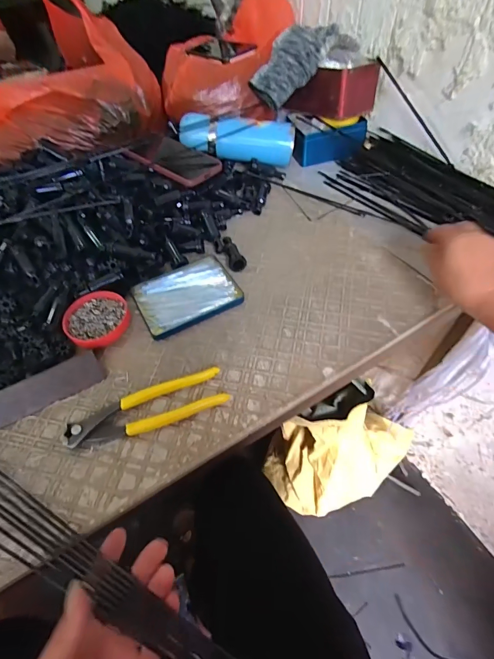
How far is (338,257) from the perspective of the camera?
1.656 ft

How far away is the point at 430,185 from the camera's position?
56.4 centimetres

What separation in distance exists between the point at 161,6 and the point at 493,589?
5.391ft

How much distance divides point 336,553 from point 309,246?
849 mm

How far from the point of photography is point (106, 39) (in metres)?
0.62

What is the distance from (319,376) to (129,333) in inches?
9.32

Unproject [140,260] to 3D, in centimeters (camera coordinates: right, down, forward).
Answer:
(-14.7, -9.5, 48.3)

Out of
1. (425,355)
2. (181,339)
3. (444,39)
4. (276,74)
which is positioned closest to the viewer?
(181,339)

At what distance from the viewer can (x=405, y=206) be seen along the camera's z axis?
1.831 feet

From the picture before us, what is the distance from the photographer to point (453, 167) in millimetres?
573

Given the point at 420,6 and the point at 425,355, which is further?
the point at 425,355

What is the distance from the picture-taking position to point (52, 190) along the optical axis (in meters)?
0.52

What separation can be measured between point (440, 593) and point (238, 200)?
107.0cm

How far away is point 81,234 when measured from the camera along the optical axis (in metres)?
0.48

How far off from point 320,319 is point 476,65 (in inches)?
16.79

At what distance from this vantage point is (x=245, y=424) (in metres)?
0.36

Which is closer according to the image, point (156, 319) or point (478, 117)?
point (156, 319)

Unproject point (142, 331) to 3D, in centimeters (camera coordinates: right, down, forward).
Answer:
(-13.0, 0.3, 43.7)

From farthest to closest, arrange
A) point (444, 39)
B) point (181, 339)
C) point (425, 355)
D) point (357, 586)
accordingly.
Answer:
point (357, 586), point (425, 355), point (444, 39), point (181, 339)

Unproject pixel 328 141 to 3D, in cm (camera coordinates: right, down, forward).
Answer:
(14.8, -34.1, 63.5)

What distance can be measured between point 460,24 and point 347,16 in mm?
230

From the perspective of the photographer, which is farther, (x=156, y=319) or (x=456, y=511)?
(x=456, y=511)

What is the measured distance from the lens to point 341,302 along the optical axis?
1.481 ft
